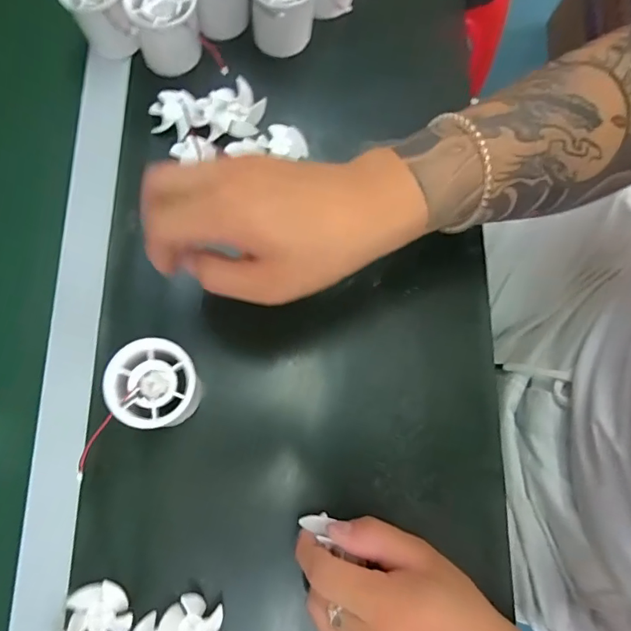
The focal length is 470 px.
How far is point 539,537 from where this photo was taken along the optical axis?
0.412 m

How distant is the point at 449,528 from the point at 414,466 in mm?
49

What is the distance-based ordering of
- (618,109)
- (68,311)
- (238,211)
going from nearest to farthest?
(238,211) → (618,109) → (68,311)

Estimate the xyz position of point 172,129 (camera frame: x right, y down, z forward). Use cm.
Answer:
(-12.1, -15.4, 39.2)

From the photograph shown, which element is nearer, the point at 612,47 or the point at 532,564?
the point at 612,47

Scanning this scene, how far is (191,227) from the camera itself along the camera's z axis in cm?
23.9

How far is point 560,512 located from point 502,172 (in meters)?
0.282

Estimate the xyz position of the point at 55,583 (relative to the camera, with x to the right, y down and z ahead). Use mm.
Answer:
(-193, 199, 317)

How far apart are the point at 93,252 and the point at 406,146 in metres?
0.298

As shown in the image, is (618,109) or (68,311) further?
(68,311)

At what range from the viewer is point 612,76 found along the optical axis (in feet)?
0.977

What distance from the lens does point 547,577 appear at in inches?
16.13

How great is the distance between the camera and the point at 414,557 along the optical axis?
0.878ft

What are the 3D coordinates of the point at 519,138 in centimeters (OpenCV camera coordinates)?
(11.6, -10.1, 29.0)

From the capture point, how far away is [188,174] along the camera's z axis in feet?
0.816

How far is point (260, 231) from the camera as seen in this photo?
0.785 feet

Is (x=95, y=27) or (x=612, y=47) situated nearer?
(x=612, y=47)

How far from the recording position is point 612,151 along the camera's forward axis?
0.306m

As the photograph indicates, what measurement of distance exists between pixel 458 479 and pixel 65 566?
30.4 centimetres

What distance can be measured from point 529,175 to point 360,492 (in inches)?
9.69

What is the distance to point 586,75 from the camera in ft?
0.986

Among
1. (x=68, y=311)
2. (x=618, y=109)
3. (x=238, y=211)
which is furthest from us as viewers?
(x=68, y=311)

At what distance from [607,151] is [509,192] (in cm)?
6.5
